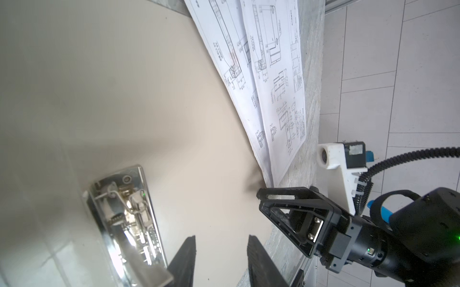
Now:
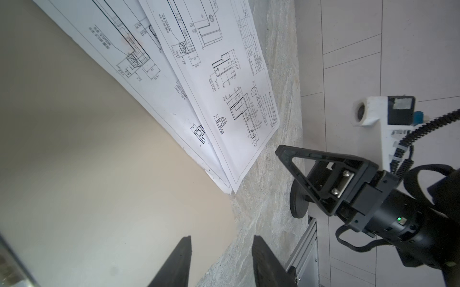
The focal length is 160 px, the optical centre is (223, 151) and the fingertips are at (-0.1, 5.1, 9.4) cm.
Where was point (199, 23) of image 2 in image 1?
[270, 45]
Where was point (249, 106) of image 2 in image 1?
[289, 119]
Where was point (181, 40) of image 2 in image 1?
[259, 58]
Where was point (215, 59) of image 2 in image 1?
[275, 76]
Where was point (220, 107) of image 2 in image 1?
[274, 117]
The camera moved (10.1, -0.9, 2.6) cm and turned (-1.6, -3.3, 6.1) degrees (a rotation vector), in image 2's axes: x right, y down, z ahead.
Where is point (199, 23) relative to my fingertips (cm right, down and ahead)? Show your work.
Same point in image 1: (270, 45)
Lens distortion: small
With the camera's turn undone = (270, 45) rotated by (1.6, 3.3, -6.1) degrees = (269, 31)
Parallax in x = 269 - 199 = 70 px
Pixels from centre = 269 - 223 = 46 px
Depth = (focal length · move right - pixels from centre · move ahead) / parallax = (160 · 10.1 - 46 · 2.6) / 70 = (1616 - 119.6) / 70 = 1496.4 / 70 = 21.4 cm
Right of the camera ≈ -3.2 cm
Down from the camera ≈ -16.1 cm
From the fingertips = (right, down, depth) - fingertips = (-3.2, -16.1, 21.4) - (-0.1, 5.1, 9.4) = (-3.1, -21.2, 12.0) cm
Would closing now pinch that exact spot? no
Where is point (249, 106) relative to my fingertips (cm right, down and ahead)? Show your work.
Same point in image 1: (289, 119)
Lens distortion: small
With the camera's turn undone = (289, 119) rotated by (1.6, 3.3, -6.1) degrees = (296, 106)
Parallax in x = 296 - 249 = 47 px
Pixels from centre = 296 - 223 = 73 px
Depth = (focal length · move right - pixels from centre · move ahead) / parallax = (160 · 10.1 - 73 · 2.6) / 47 = (1616 - 189.8) / 47 = 1426.2 / 47 = 30.3 cm
Right of the camera ≈ 5.0 cm
Down from the camera ≈ -8.0 cm
From the fingertips = (right, down, depth) - fingertips = (5.0, -8.0, 30.3) - (-0.1, 5.1, 9.4) = (5.1, -13.1, 20.9) cm
Would closing now pinch that exact spot? no
